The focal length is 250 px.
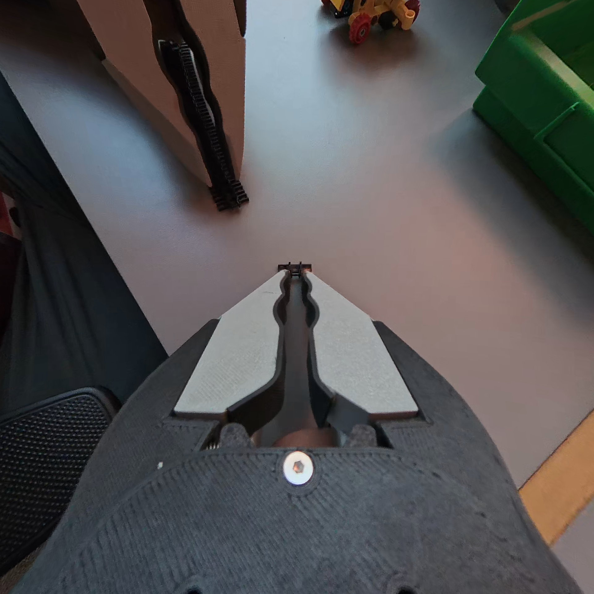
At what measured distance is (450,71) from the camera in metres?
0.206

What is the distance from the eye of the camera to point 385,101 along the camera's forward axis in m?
0.194

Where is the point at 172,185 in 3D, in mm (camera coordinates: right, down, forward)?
(-82, -73, 163)

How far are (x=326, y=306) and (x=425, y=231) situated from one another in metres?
0.112

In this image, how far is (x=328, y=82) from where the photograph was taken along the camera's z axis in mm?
193

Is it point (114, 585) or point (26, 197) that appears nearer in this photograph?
point (114, 585)

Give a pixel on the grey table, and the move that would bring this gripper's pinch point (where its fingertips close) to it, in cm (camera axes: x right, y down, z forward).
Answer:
(369, 199), offset (5.1, -5.4, 2.0)

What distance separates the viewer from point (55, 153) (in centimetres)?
16.1

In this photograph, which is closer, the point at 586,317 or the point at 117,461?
the point at 117,461

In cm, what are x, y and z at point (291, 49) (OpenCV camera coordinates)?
(-0.5, -19.7, 19.8)

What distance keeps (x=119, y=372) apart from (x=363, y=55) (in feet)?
1.105

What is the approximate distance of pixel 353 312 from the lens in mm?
101

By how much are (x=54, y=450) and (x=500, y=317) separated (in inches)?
11.91

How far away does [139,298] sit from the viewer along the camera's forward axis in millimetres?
145

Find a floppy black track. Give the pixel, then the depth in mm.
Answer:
(205, 122), 160 mm

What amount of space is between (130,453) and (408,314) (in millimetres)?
148

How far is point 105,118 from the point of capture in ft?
0.559

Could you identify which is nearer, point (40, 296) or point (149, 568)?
point (149, 568)

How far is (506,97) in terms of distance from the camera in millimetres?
163
